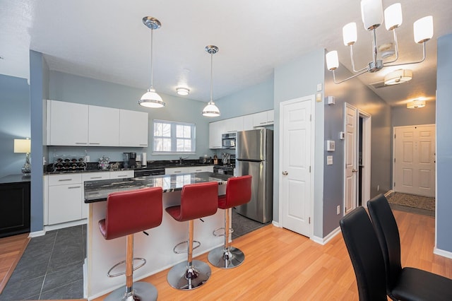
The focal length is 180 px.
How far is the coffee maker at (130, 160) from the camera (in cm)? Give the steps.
Edge pixels: (129, 152), (129, 168)
Actual span ≈ 38.1 cm
Apparent span = 168 − 152 = 16 px
Distance = focal length × actual span / apparent span = 180 × 38.1 / 16 = 428.6 cm
